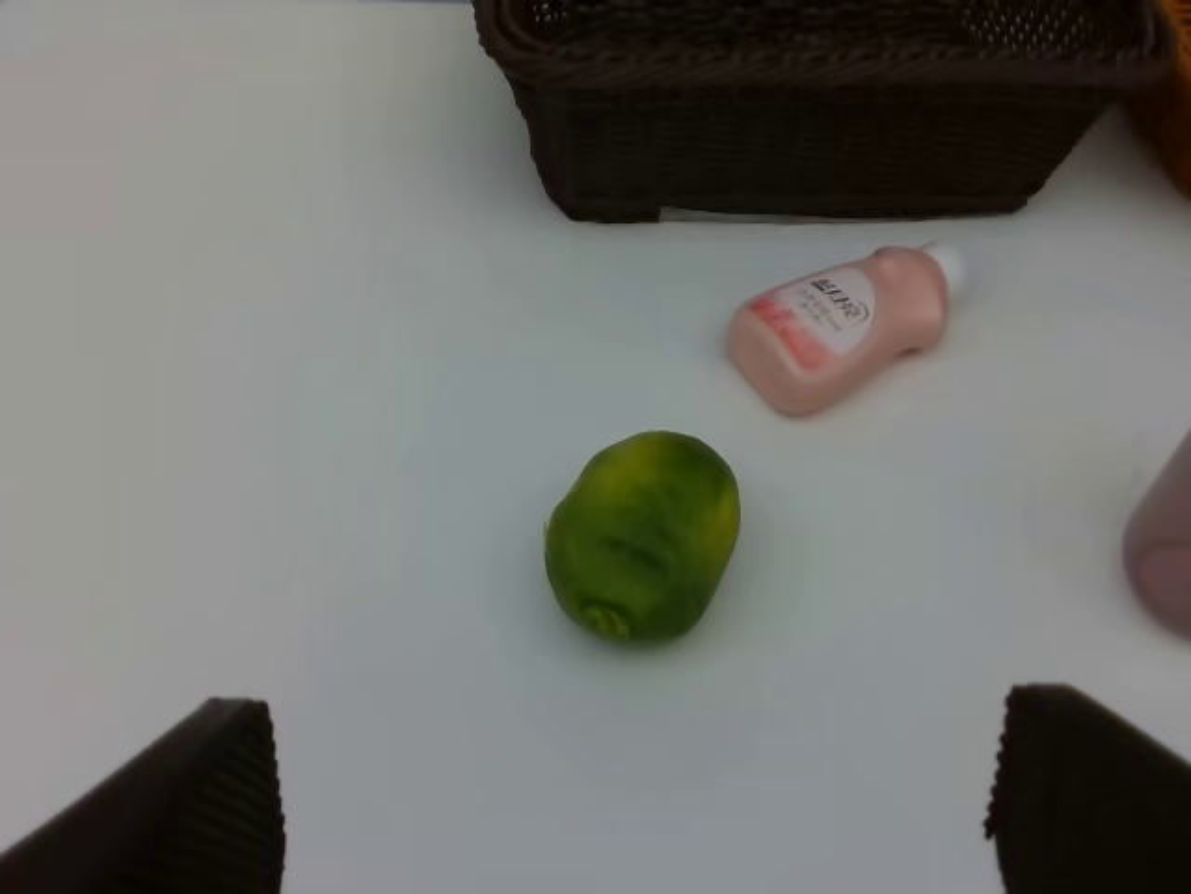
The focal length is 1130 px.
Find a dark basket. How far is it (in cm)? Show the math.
Pixel: (819, 103)
Endpoints: (521, 111), (1102, 111)
Apparent size = 1102 - 521 = 581 px
Physical size: about 23.3 cm
Distance from the camera = focal length * physical size / apparent size = 1130 * 23.3 / 581 = 45.3 cm
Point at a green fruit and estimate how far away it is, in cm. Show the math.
Pixel: (642, 537)
Endpoints: (599, 634), (683, 434)
Apparent size = sqrt((683 - 599)^2 + (634 - 434)^2) = 217 px
Physical size: about 7.4 cm
Distance from the camera = focal length * physical size / apparent size = 1130 * 7.4 / 217 = 38.5 cm
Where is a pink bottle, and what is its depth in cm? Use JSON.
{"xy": [842, 330], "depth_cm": 43.5}
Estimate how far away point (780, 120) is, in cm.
45.3
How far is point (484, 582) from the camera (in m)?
0.399
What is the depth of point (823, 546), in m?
0.415
